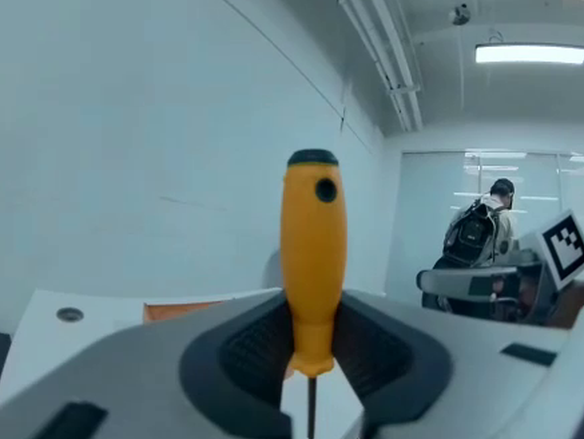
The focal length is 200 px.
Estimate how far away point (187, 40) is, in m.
0.70
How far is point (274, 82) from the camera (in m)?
1.15
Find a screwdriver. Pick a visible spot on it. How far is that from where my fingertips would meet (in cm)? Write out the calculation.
Where the fingertips would meet: pixel (326, 283), depth ≈ 11.0 cm
Screwdriver: pixel (313, 249), depth ≈ 8.3 cm
Ahead = object depth - fingertip depth = 8.3 - 11.0 = -2.7 cm
Right of the fingertips ≈ -0.8 cm
Down from the fingertips ≈ -2.8 cm
Total distance = sqrt(ahead^2 + right^2 + down^2) = sqrt((-2.7)^2 + (-0.8)^2 + (-2.8)^2) = 4.0 cm
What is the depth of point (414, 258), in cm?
231.3
